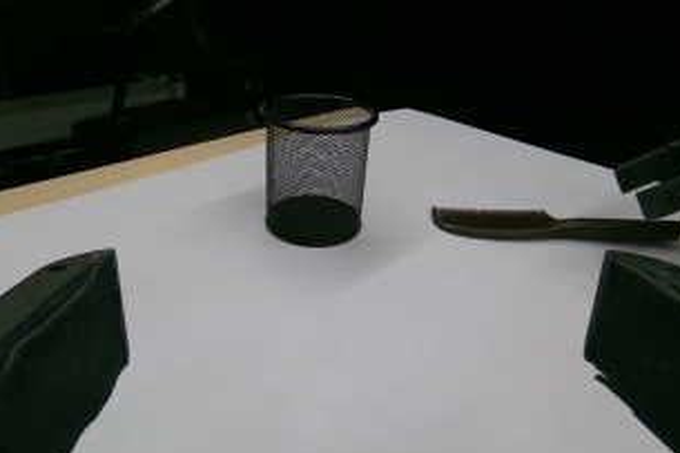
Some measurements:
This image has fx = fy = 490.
Input: How much is the width of the cup?
Output: Roughly 7.5 cm
Input: The cup, length end to end?
Output: Roughly 12.7 cm
Input: In this picture, how far from the camera is the cup?
Output: Roughly 36.7 cm
